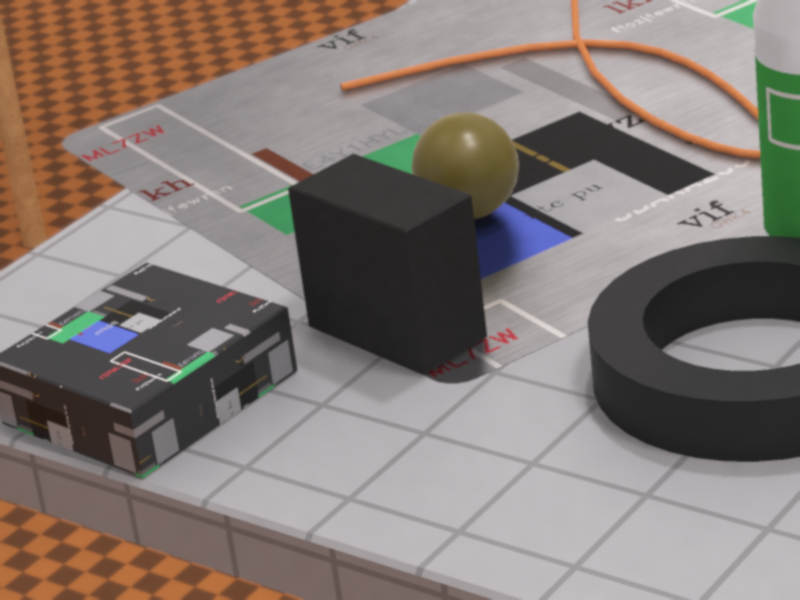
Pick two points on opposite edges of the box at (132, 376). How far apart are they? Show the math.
Actual size: about 9.4 cm
Edge pixels: (37, 436), (260, 298)
Size in pixels = sqrt((260 - 37)^2 + (436 - 298)^2) = 262 px
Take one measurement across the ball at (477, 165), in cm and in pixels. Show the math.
Actual size: about 4.2 cm
Edge pixels: (427, 128), (512, 190)
Size in pixels = sqrt((512 - 427)^2 + (190 - 128)^2) = 105 px
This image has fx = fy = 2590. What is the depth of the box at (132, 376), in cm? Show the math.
Depth = focal length * actual size / size in pixels = 2590 * 9.4 / 262 = 92.9 cm
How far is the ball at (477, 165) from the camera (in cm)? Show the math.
Depth = focal length * actual size / size in pixels = 2590 * 4.2 / 105 = 103.6 cm
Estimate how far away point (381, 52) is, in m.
1.199
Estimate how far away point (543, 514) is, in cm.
85.4
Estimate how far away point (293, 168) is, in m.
1.102
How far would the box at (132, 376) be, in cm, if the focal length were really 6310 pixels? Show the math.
Depth = focal length * actual size / size in pixels = 6310 * 9.4 / 262 = 226.4 cm
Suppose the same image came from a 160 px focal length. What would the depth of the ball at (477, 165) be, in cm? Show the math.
Depth = focal length * actual size / size in pixels = 160 * 4.2 / 105 = 6.4 cm
